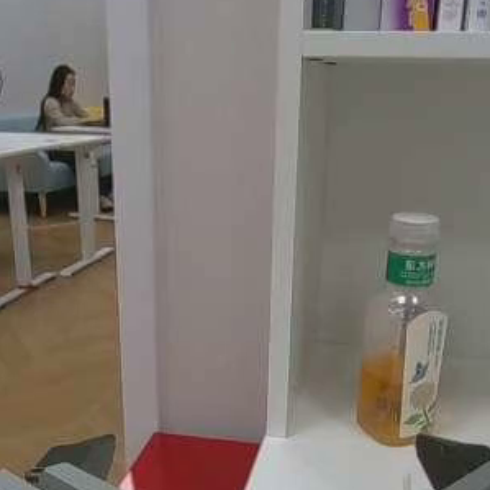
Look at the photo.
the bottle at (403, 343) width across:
7 cm
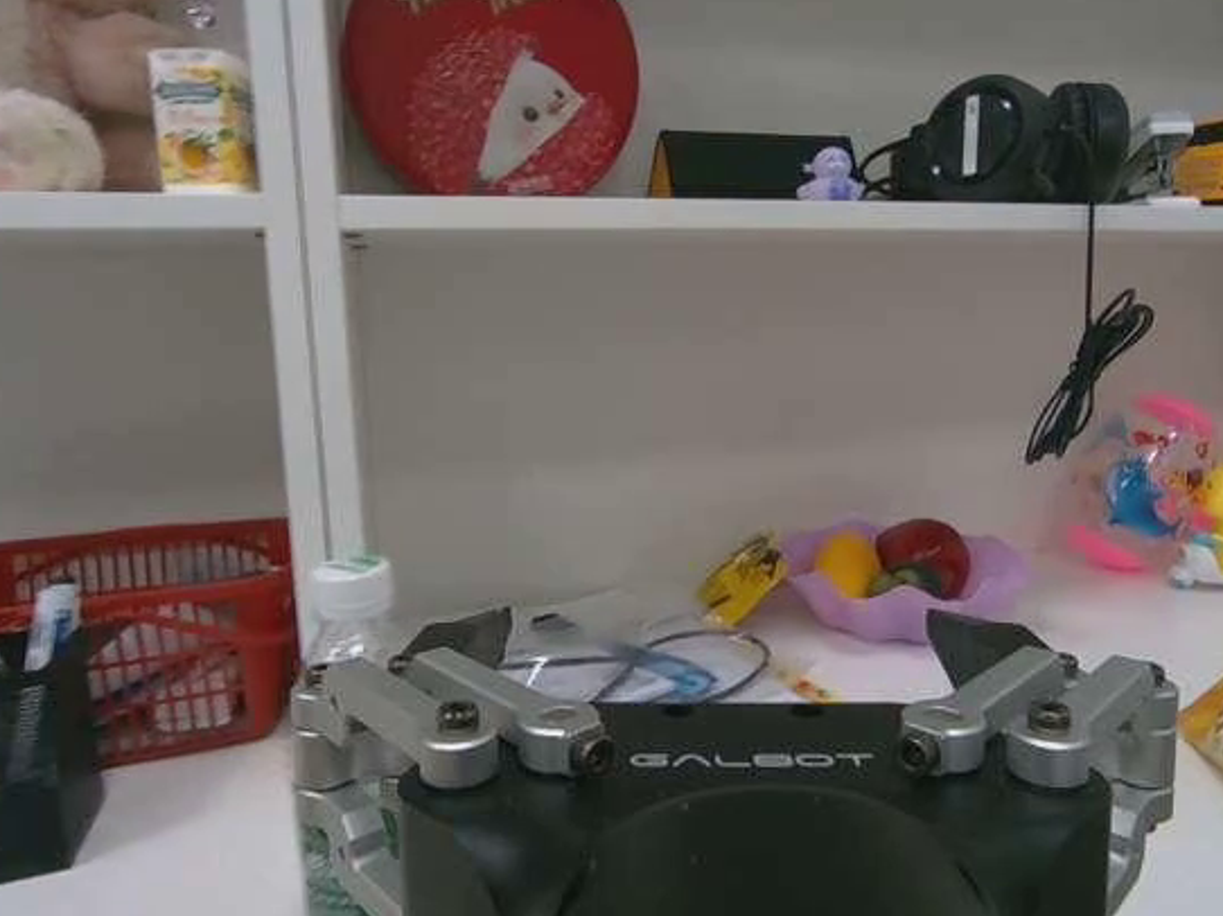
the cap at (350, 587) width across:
3 cm
